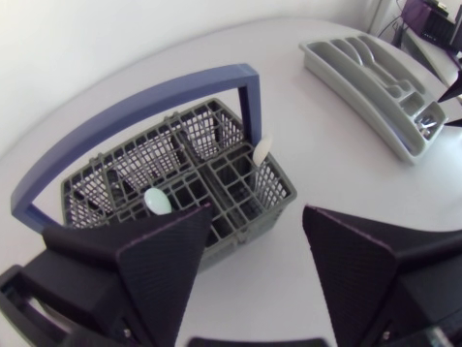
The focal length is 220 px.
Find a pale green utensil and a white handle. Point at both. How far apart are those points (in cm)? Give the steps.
Pale green utensil: pixel (157, 199), depth: about 15.4 cm
White handle: pixel (261, 153), depth: about 19.4 cm
Difference in the image plane: about 8.7 cm
Depth difference = 19.4 - 15.4 = 4.0 cm
Straight-line distance = sqrt(difference in the image plane^2 + depth difference^2) = sqrt(8.7^2 + 4.0^2) = 9.6 cm
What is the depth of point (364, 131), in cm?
39.8
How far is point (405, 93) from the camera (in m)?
0.42
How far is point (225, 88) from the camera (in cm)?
13.6
